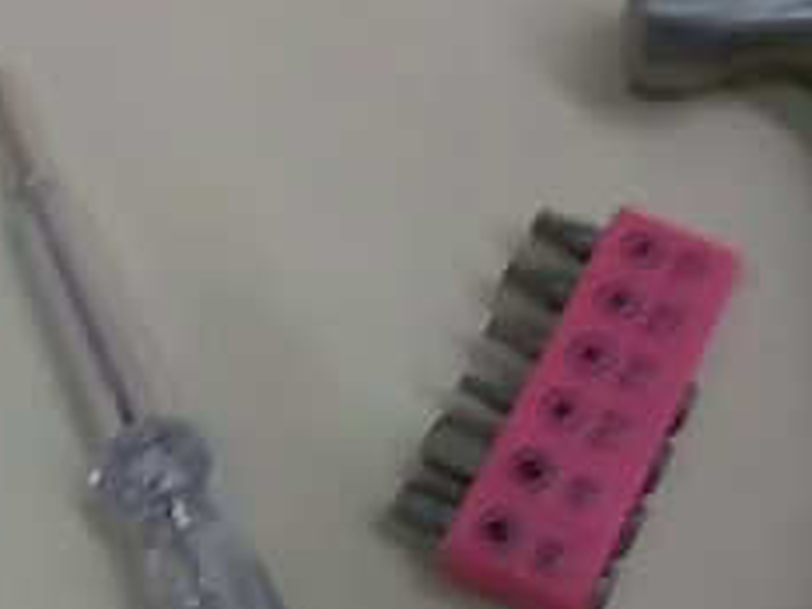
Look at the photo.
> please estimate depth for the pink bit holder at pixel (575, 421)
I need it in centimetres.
15.5 centimetres from the camera.
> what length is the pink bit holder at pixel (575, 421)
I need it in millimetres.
It comes to about 50 millimetres.
